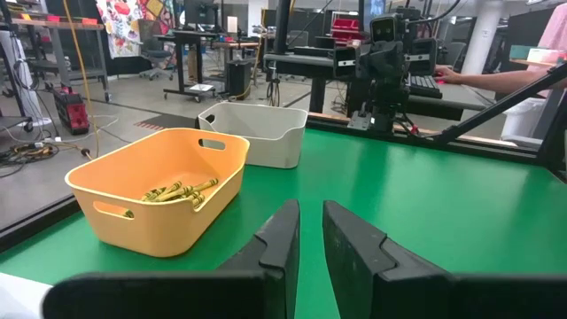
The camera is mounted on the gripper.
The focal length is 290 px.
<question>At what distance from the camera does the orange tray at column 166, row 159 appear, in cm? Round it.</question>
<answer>around 44 cm</answer>
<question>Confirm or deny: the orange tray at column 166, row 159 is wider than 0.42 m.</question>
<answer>no</answer>
